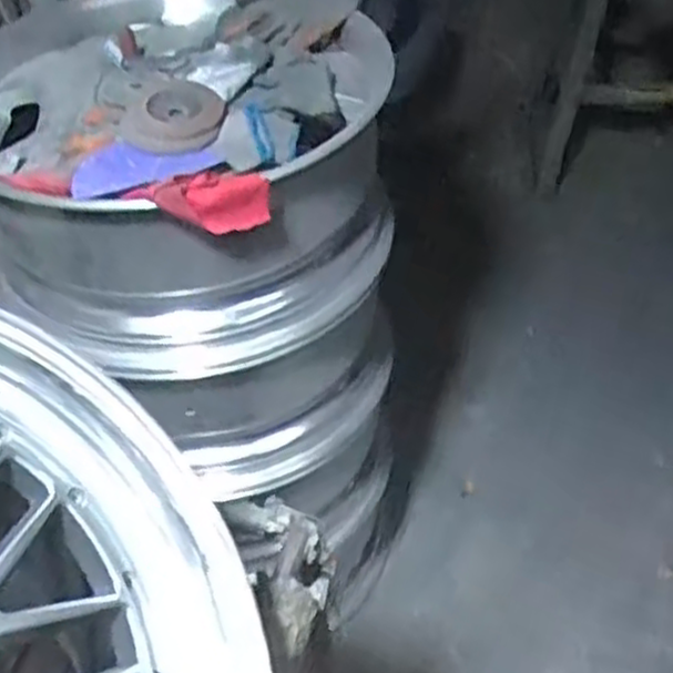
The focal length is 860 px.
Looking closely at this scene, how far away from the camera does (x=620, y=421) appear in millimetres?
1627

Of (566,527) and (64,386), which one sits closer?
(64,386)

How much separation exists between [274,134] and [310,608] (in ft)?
1.499

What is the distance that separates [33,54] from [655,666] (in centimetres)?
121.2

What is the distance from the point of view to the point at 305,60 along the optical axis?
941 mm

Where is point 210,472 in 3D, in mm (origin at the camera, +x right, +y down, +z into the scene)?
(-158, 170, 1079)

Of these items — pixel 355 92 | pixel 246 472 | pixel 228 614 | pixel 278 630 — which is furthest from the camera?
pixel 246 472

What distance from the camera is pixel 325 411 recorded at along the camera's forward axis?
1103 millimetres

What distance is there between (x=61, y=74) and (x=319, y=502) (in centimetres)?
71.2

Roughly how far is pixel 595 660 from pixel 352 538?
39.7 cm

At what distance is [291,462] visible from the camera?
1.100 metres

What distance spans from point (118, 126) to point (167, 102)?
0.202 ft

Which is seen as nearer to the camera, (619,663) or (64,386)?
(64,386)

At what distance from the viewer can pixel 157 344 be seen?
0.914m

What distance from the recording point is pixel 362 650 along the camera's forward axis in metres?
1.271

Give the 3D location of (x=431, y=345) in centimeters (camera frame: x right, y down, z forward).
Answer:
(25.3, 2.3, 229.0)

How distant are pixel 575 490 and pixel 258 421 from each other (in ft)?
2.328

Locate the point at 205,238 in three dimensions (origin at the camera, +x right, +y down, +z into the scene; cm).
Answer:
(-12.3, -9.2, 80.4)

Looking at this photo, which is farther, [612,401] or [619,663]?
[612,401]

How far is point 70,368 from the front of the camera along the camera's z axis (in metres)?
0.560

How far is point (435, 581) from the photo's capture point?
141.8 centimetres

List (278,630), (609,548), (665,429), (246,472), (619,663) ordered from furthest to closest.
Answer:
(665,429) → (609,548) → (619,663) → (246,472) → (278,630)

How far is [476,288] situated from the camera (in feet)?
7.404
